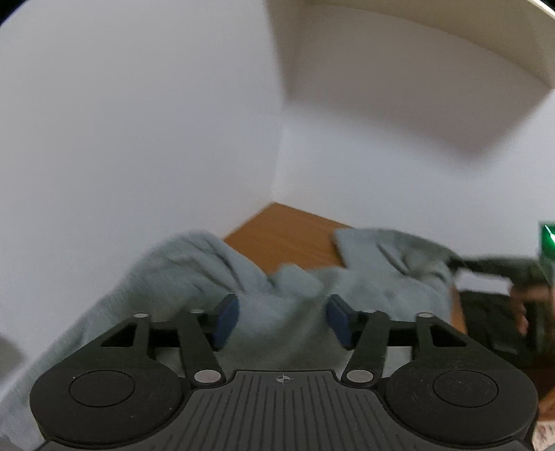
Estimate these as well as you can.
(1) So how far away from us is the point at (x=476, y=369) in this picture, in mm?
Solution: about 50 mm
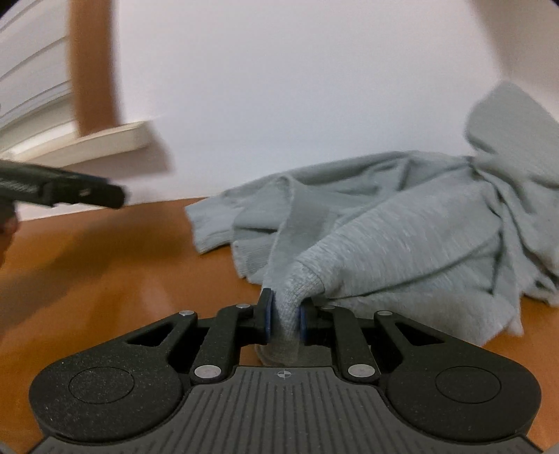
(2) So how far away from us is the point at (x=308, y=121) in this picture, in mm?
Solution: about 300 mm
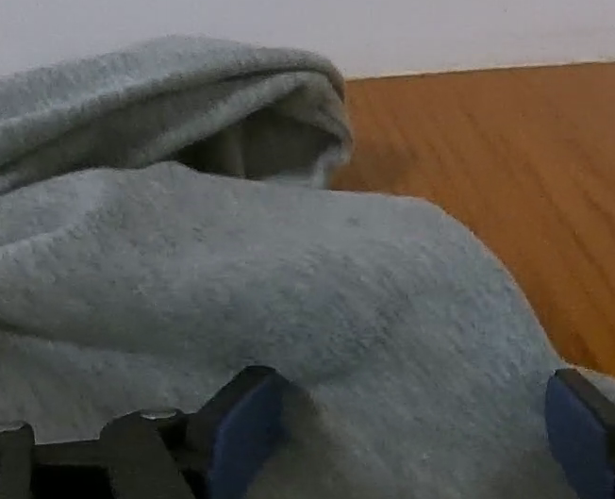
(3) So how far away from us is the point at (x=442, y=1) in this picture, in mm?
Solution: about 344 mm
